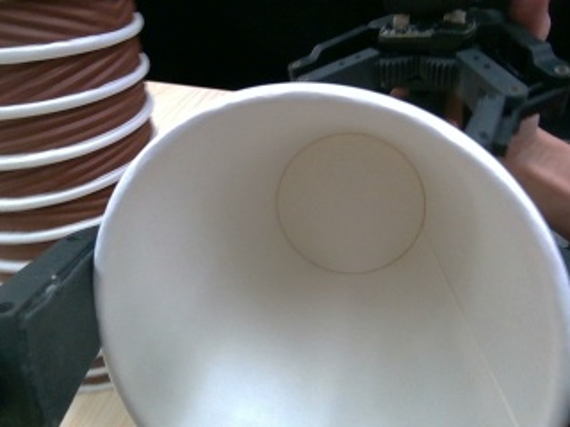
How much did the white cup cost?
Can't tell from the photo.
dist the cup seen at (335, 267) to pixel (86, 187), in cm? Format: JSON
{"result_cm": 8.9}
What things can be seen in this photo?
There is an empty white cup, a brown stack with white rims, dark gripper parts, part of a person's hand and a pale tabletop.
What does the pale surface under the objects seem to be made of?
It seems to be made of light-coloured wood.
